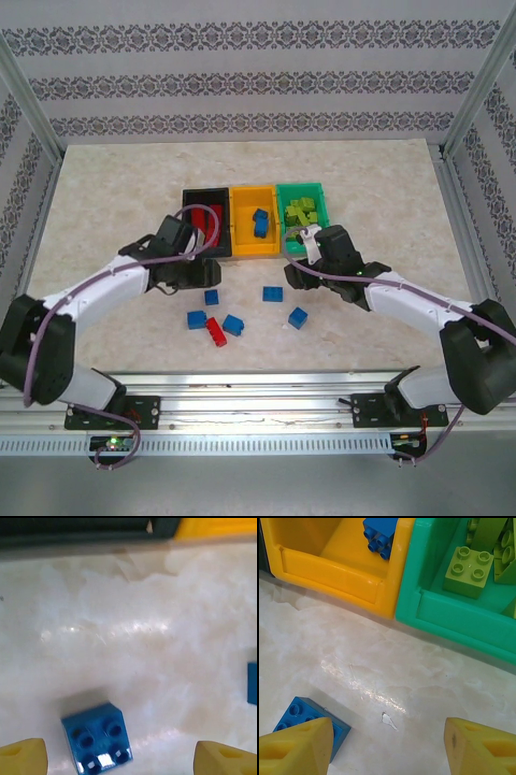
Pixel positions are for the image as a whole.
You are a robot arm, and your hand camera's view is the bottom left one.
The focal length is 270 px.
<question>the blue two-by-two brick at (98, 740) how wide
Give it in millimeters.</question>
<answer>around 31 millimetres</answer>
